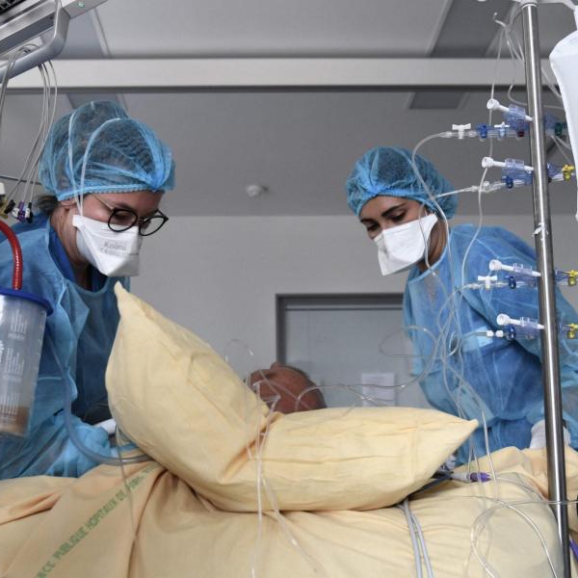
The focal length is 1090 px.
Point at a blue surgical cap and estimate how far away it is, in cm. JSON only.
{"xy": [104, 154], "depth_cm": 221.8}
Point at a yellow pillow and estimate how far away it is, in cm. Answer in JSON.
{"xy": [256, 438], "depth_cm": 155.3}
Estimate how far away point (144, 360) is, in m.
1.552
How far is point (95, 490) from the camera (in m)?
1.564
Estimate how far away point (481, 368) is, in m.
2.298
